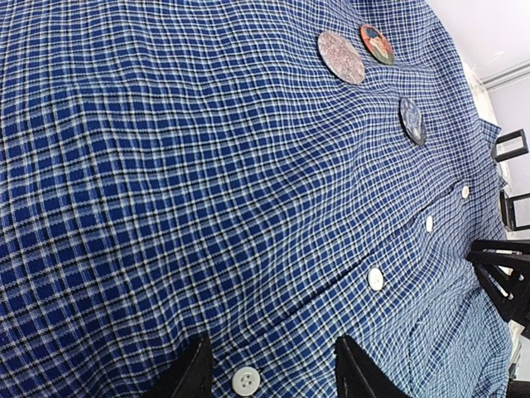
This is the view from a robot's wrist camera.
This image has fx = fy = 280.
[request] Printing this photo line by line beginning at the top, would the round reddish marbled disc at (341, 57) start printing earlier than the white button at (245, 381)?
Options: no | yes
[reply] yes
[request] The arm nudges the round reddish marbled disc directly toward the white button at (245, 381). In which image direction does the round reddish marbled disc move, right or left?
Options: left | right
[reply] left
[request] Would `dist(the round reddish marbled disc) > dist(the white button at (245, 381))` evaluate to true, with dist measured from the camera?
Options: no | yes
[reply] yes
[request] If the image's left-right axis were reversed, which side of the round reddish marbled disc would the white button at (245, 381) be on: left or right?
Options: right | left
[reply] right
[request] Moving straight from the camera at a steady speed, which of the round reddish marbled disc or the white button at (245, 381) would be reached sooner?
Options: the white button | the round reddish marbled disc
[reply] the white button
